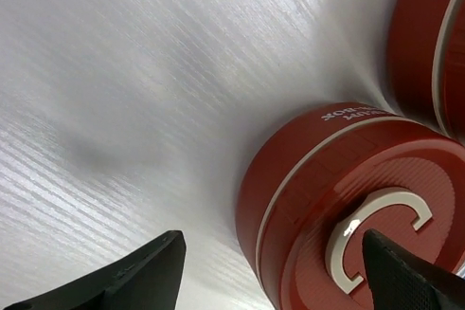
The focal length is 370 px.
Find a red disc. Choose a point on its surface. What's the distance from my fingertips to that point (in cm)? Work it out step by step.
Where the fingertips would meet: at (270, 239), depth ≈ 14.9 cm
Red disc: at (350, 168), depth ≈ 14.1 cm
Forward = object depth - fingertip depth = 14.1 - 14.9 = -0.8 cm
Right of the fingertips ≈ 3.1 cm
Down from the fingertips ≈ -2.8 cm
Distance = √(forward² + right² + down²) = √((-0.8)² + 3.1² + (-2.8)²) = 4.3 cm
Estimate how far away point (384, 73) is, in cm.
20.0
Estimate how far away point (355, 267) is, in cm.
16.8
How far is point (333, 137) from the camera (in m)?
0.156
